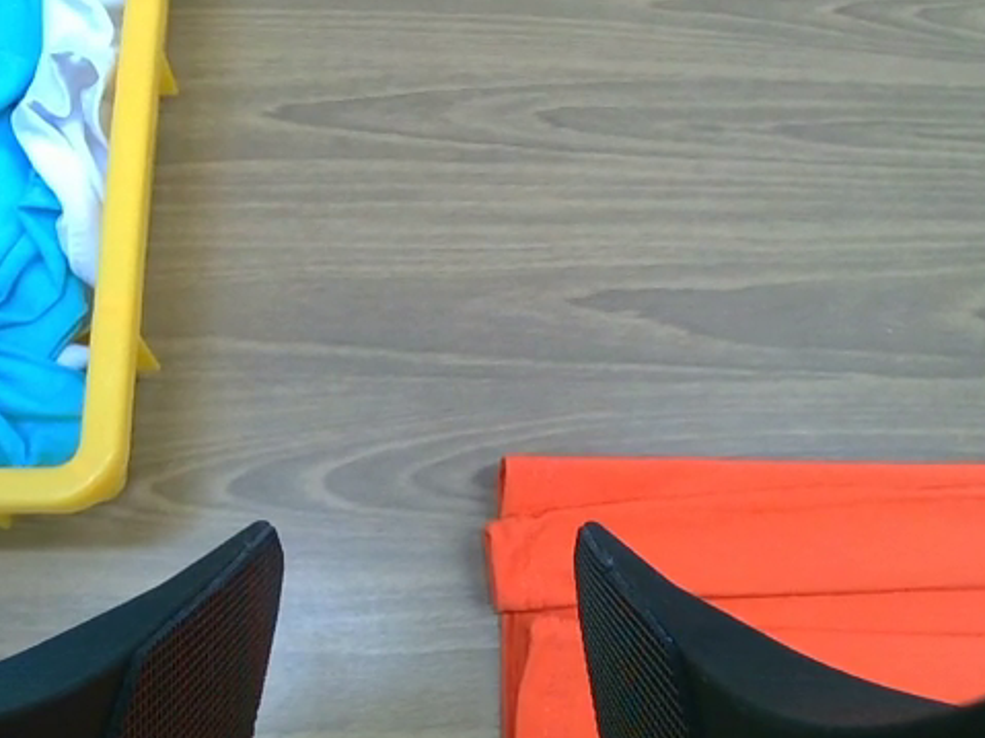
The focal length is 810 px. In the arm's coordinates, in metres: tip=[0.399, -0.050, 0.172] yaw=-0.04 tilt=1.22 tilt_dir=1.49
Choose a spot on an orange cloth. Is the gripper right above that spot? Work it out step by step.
Orange cloth: pixel (953, 584)
Going straight down, the gripper lands at: (391, 633)
Offset right in the picture ≈ 0.222 m
Offset up in the picture ≈ 0.019 m
Picture right, in the arm's axes = (cos(yaw), sin(yaw)) = (cos(-0.04), sin(-0.04)) = (0.999, -0.040)
Picture up, in the arm's axes = (-sin(yaw), cos(yaw)) = (0.040, 0.999)
Move = offset right × picture right + offset up × picture up = 0.222 × (0.999, -0.040) + 0.019 × (0.040, 0.999) = (0.223, 0.010) m
New position = tip + move = (0.399, -0.050) + (0.223, 0.010) = (0.622, -0.040) m
Distance to move = √(0.223² + 0.010²) = 0.223 m
Lined up (within 0.02 m)? 0.223 ≥ 0.02, so no
